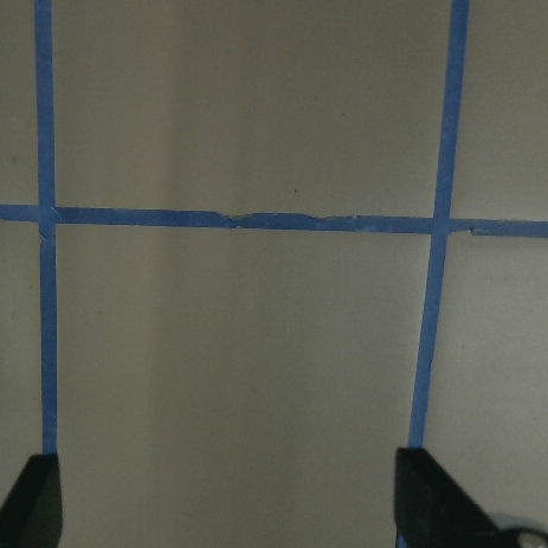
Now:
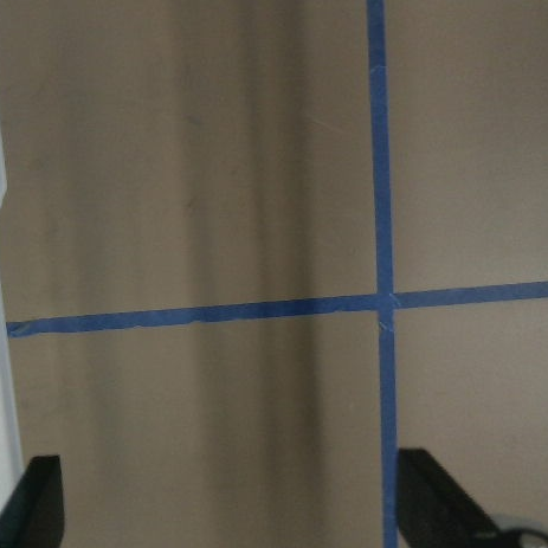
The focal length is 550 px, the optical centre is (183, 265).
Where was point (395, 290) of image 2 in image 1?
[57, 204]
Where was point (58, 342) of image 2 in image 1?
out of view
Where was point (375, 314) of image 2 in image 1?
[36, 226]
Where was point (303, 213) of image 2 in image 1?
out of view
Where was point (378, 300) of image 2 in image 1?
[39, 211]
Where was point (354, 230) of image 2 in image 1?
[14, 136]
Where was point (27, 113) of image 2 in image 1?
out of view
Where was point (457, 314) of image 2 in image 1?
[119, 235]
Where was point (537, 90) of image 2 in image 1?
[207, 7]
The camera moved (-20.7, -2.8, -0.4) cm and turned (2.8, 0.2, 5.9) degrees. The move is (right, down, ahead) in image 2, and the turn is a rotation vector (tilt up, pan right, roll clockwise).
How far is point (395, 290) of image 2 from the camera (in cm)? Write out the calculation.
In image 1: (57, 204)
Lens distortion: small
With the camera's turn undone = (57, 204) rotated by (-2.8, -0.2, -5.9) degrees = (51, 244)
Parallax in x = 51 − 395 = -344 px
Pixels from centre = 51 − 183 = -132 px
Depth = (focal length × move right − pixels from centre × move ahead) ÷ parallax = (550 × (-20.7) − (-132) × (-0.4)) ÷ (-344) = (-11385 − 52.8) ÷ (-344) = -11437.8 ÷ (-344) = 33.2 cm
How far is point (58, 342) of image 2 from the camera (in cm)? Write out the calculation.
In image 1: out of view, so can't triangulate
Depth by eye ≈ 33.3 cm
